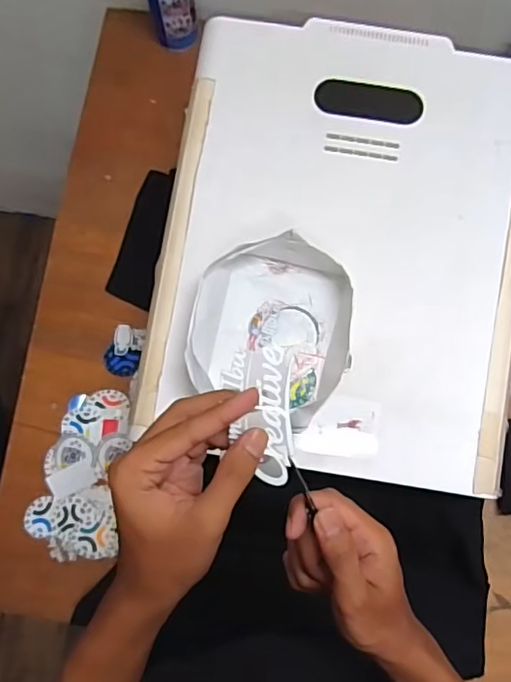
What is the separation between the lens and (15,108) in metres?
1.806

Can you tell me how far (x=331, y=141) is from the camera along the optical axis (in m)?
0.665

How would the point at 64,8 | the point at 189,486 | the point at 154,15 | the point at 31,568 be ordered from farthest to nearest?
the point at 64,8 > the point at 154,15 > the point at 31,568 > the point at 189,486

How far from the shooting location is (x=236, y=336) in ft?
1.960

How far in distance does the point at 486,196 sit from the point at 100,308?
0.511 metres

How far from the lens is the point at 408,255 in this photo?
62.5cm

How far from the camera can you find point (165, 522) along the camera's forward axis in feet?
1.027

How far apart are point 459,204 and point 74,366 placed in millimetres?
528

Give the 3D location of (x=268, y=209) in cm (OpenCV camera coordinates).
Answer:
(1.6, -14.1, 64.9)

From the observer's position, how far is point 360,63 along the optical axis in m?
0.689

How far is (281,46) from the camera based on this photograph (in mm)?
701

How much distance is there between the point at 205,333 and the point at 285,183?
0.665 ft

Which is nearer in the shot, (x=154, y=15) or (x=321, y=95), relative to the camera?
(x=321, y=95)

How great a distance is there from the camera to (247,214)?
0.647m

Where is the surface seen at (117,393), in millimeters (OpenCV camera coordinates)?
(-189, 76, 760)

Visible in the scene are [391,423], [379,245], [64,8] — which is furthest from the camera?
[64,8]

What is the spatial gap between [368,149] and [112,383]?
1.426 ft

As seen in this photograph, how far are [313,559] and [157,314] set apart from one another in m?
0.358

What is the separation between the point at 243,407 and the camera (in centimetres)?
32.5

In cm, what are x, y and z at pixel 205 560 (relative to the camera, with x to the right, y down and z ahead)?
(-3.1, 13.4, 31.5)

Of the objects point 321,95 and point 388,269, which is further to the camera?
point 321,95

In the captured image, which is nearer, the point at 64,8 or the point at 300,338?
the point at 300,338

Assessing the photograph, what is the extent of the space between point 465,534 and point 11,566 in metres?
0.588
